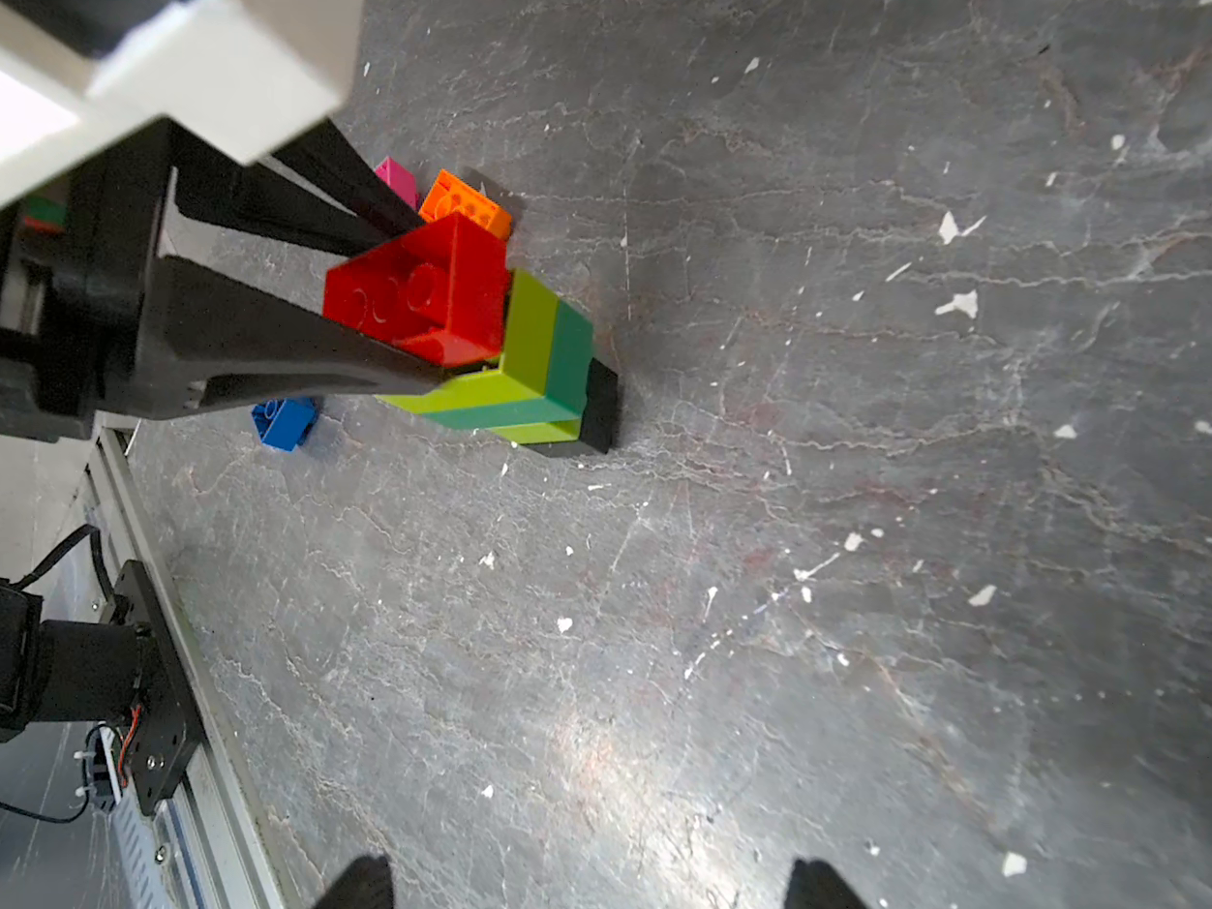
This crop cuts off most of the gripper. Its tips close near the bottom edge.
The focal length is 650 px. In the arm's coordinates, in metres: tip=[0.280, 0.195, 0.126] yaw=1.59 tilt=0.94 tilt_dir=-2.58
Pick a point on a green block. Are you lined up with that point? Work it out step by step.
Green block: pixel (511, 382)
Going straight down, the gripper lands at: (838, 814)
Gap right in the image ≈ -0.064 m
Gap up in the image ≈ 0.113 m
Image right, in the arm's axes = (cos(yaw), sin(yaw)) = (cos(1.59), sin(1.59)) = (-0.019, 1.000)
Image up, in the arm's axes = (-sin(yaw), cos(yaw)) = (-1.000, -0.019)
Move = gap right × image right + gap up × image up = -0.064 × (-0.019, 1.000) + 0.113 × (-1.000, -0.019) = (-0.112, -0.066) m
Target = tip + move = (0.280, 0.195) + (-0.112, -0.066) = (0.168, 0.129) m
Length of the move = √((-0.112)² + (-0.066)²) = 0.130 m
Lined up (within 0.02 m)? 0.130 ≥ 0.02, so no
